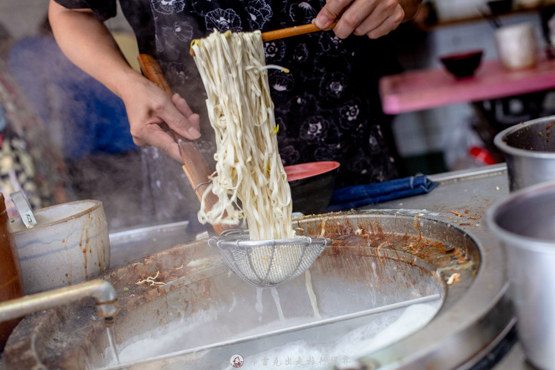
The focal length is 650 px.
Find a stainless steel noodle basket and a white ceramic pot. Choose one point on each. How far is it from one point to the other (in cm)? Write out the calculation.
Stainless steel noodle basket: at (267, 256), depth ≈ 77.3 cm
White ceramic pot: at (62, 245), depth ≈ 75.8 cm
Difference in the image plane ≈ 24.1 cm
Depth difference = 77.3 − 75.8 = 1.5 cm
Straight-line distance = √(difference in the image plane² + depth difference²) = √(24.1² + 1.5²) = 24.1 cm
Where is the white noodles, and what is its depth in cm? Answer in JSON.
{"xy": [242, 136], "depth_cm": 78.9}
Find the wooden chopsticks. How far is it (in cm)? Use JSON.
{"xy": [288, 33], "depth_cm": 74.9}
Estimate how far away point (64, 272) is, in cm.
76.9
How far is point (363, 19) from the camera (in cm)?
79.1
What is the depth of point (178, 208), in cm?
114.8
